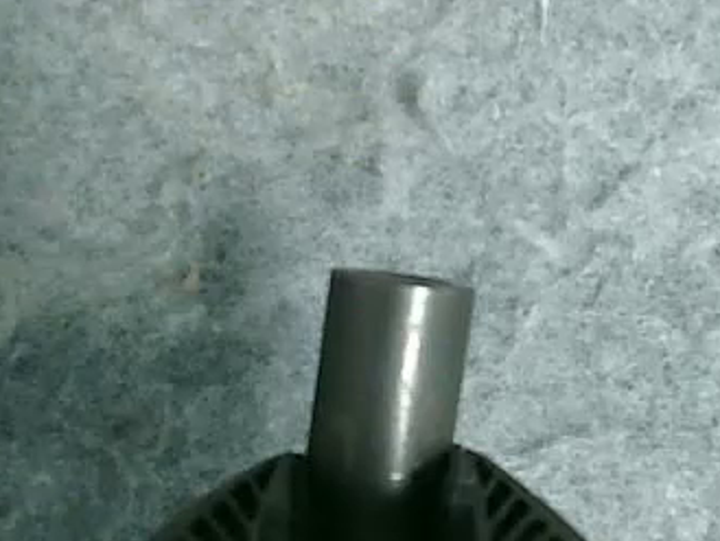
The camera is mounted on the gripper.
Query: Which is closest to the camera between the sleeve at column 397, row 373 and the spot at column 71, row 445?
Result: sleeve at column 397, row 373
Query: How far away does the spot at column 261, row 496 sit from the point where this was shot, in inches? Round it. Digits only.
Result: 5
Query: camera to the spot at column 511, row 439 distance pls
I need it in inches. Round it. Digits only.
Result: 7
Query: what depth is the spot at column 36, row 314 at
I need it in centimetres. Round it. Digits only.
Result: 18
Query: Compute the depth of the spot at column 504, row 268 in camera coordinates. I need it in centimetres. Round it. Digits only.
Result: 19
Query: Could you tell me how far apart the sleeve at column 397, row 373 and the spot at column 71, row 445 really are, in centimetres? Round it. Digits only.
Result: 7
